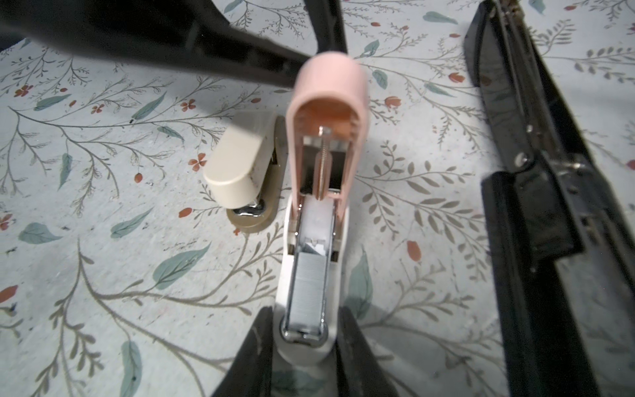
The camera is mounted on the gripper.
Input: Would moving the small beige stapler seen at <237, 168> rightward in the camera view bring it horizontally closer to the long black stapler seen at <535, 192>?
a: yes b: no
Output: a
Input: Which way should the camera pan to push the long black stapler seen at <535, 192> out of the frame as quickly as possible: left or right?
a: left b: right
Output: a
